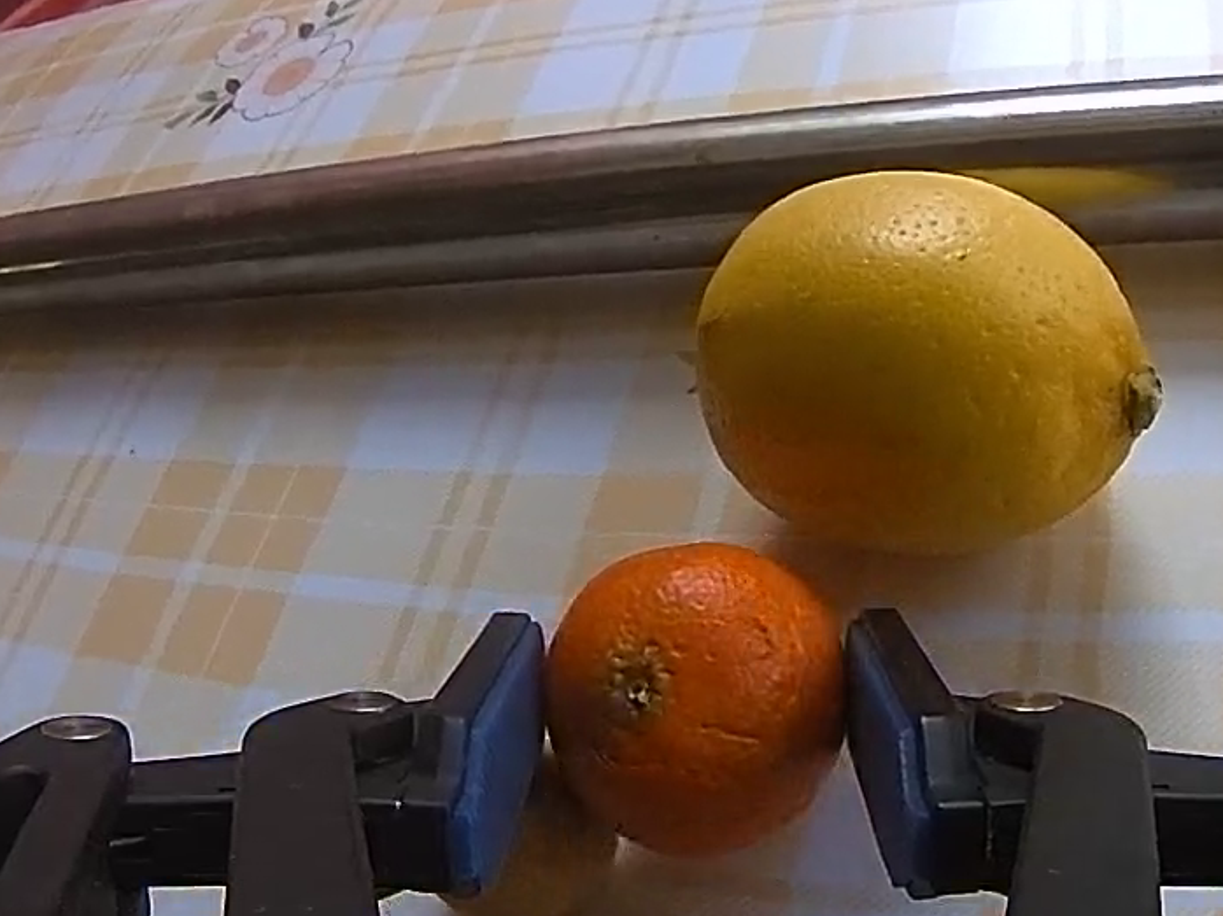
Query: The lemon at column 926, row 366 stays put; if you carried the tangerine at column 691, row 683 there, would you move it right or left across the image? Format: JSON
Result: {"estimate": "right"}
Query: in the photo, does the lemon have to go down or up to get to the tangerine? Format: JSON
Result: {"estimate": "down"}
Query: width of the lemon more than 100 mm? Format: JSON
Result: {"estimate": false}
